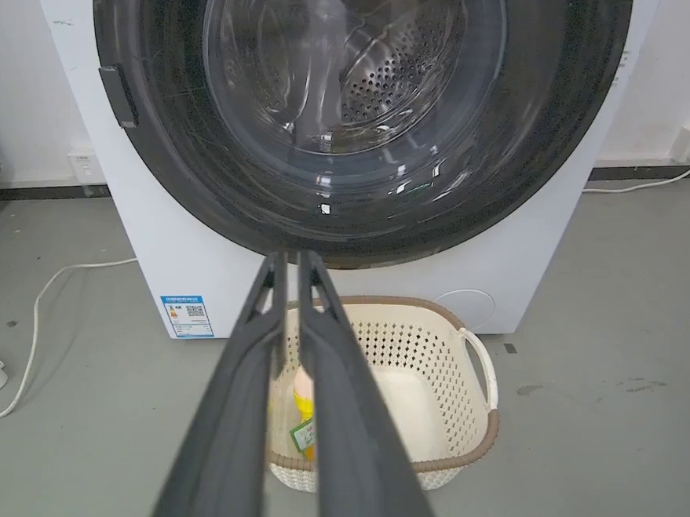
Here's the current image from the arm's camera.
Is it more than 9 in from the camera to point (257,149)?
Yes.

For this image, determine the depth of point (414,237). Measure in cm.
47.9 cm.

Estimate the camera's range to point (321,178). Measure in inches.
19.2 in.

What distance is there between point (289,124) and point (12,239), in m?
0.958 m.

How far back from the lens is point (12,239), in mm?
927 mm.

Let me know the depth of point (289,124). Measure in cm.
46.5 cm.

